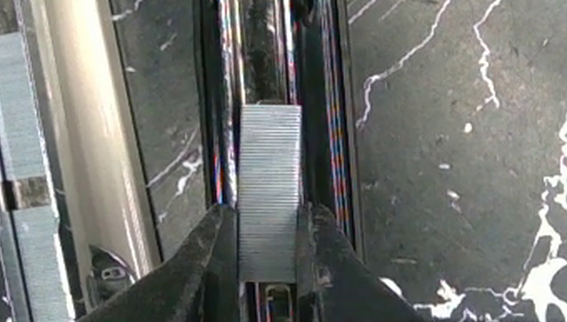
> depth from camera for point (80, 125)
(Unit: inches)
Estimated at 7.4 inches.
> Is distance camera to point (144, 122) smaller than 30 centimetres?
Yes.
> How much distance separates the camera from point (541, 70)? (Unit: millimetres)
Around 179 millimetres.
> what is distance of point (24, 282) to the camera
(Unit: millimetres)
173 millimetres from the camera.
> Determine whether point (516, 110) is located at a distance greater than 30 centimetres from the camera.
No.
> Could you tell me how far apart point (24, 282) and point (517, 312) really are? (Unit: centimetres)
roughly 12.5 centimetres
